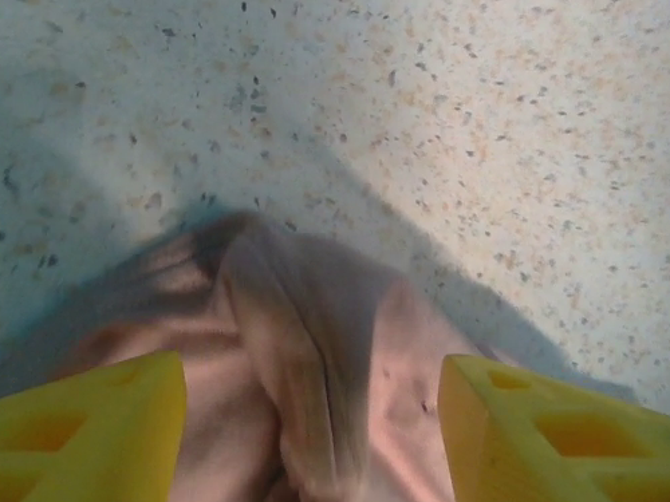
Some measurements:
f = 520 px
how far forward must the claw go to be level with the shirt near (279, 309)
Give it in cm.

1.4

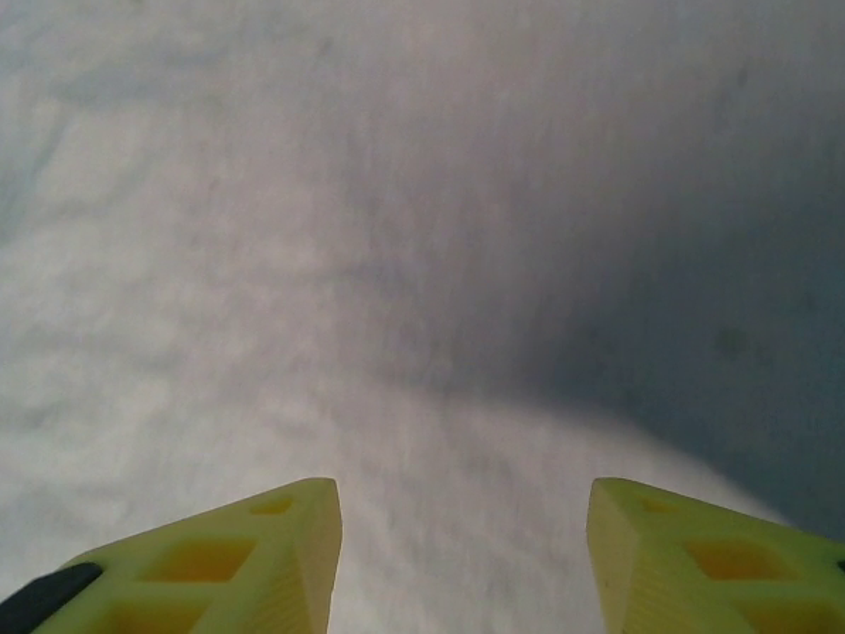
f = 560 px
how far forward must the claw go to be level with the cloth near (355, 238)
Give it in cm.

6.2

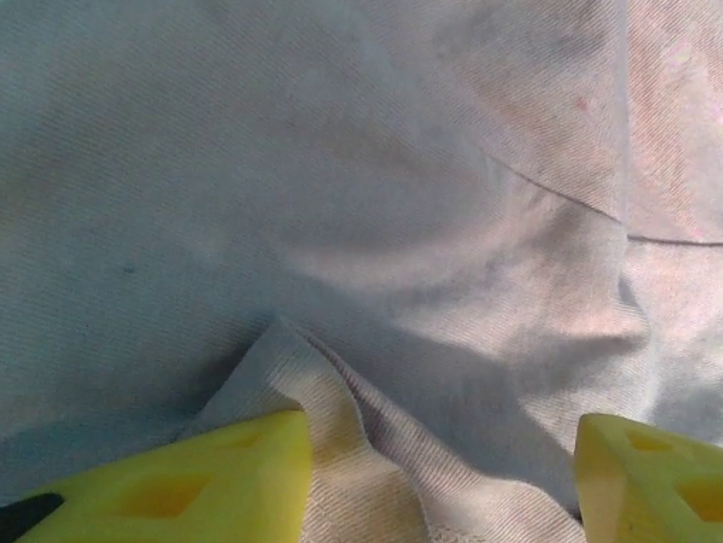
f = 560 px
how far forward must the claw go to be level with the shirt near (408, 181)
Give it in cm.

4.3

